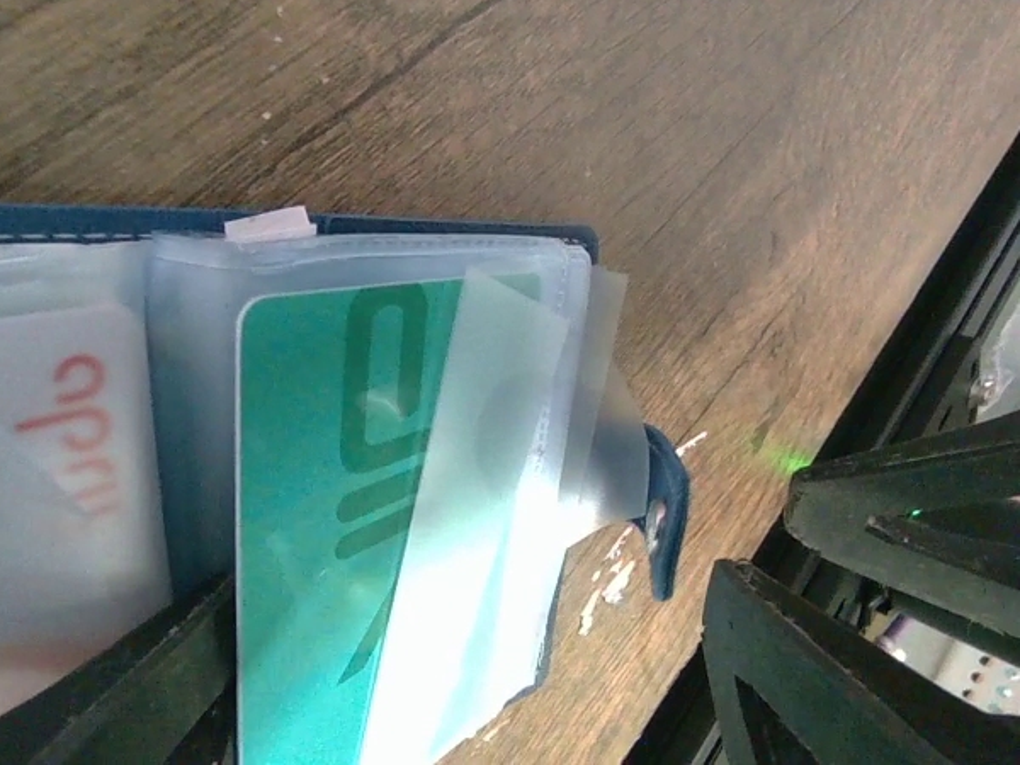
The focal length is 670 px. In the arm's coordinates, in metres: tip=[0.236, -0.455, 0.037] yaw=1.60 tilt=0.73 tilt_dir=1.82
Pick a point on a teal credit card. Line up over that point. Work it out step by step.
Teal credit card: at (337, 366)
Going straight down, the gripper lands at: (445, 575)
Gap right in the image ≈ -0.018 m
Gap up in the image ≈ 0.039 m
Image right, in the arm's axes = (cos(yaw), sin(yaw)) = (cos(1.60), sin(1.60)) = (-0.029, 1.000)
Image up, in the arm's axes = (-sin(yaw), cos(yaw)) = (-1.000, -0.029)
Move = gap right × image right + gap up × image up = -0.018 × (-0.029, 1.000) + 0.039 × (-1.000, -0.029) = (-0.038, -0.019) m
Goal = tip + move = (0.236, -0.455) + (-0.038, -0.019) = (0.198, -0.474) m
Length of the move = √((-0.038)² + (-0.019)²) = 0.042 m
Lined up already (within 0.02 m)? 0.042 ≥ 0.02, so no
